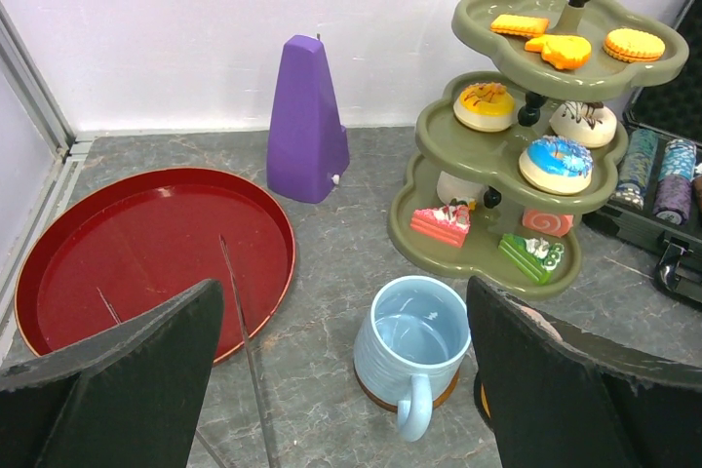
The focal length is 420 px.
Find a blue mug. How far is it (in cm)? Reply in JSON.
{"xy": [412, 341], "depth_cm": 44.2}
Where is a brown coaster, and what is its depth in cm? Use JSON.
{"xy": [383, 405], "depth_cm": 40.1}
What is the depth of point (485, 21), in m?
0.399
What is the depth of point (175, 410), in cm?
10.7
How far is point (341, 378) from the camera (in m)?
0.428
